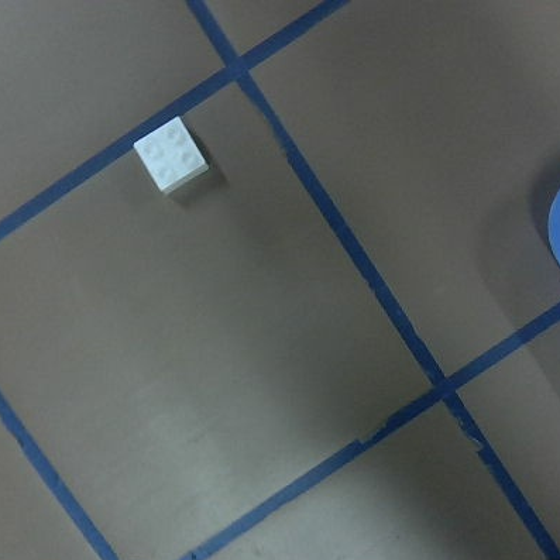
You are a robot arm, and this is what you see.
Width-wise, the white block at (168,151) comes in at 3.2 centimetres.
